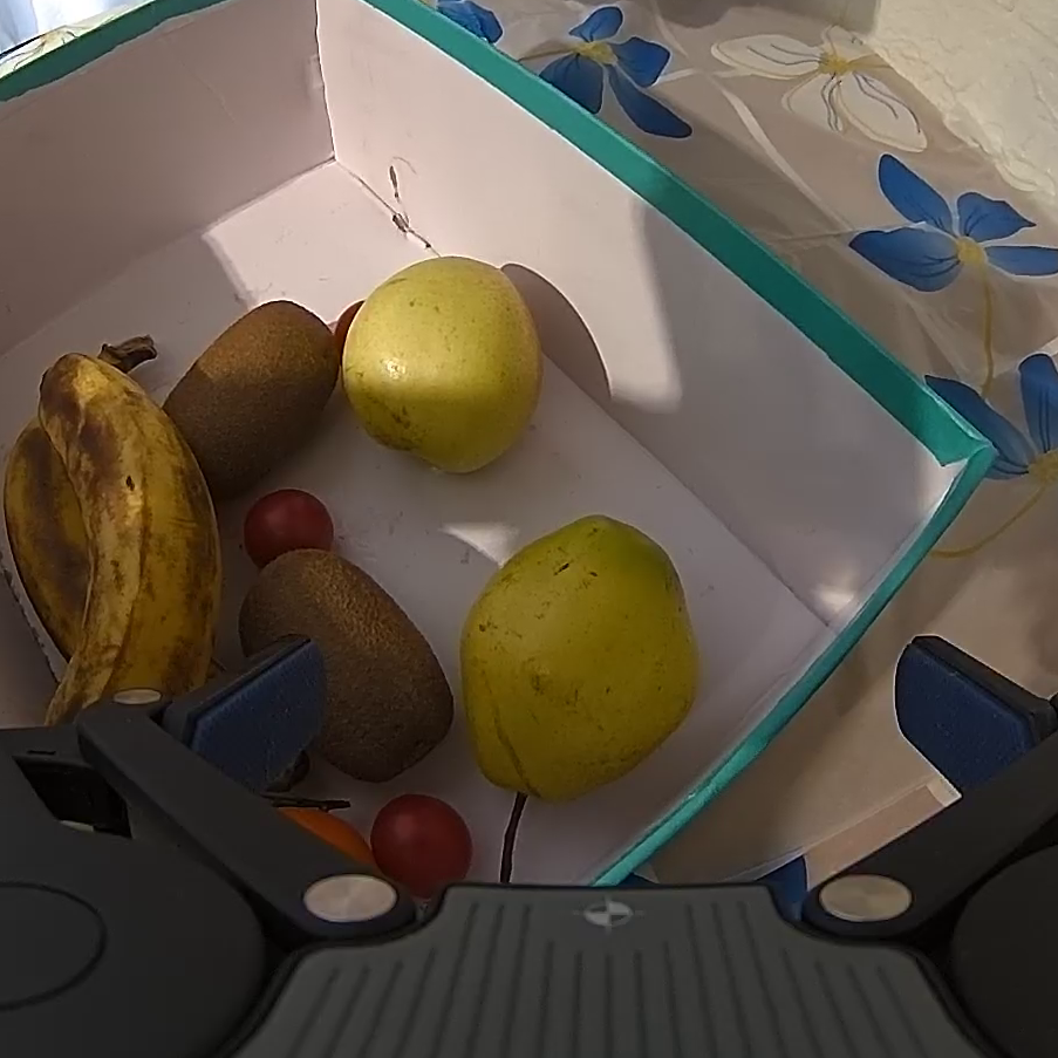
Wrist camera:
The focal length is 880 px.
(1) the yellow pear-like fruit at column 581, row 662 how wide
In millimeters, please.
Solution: 59 mm
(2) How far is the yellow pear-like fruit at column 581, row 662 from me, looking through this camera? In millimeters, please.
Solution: 197 mm
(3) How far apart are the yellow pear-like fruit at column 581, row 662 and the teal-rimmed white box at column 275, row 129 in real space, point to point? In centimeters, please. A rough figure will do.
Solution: 25 cm
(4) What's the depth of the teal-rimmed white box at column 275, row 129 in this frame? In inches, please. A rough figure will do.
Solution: 13 in
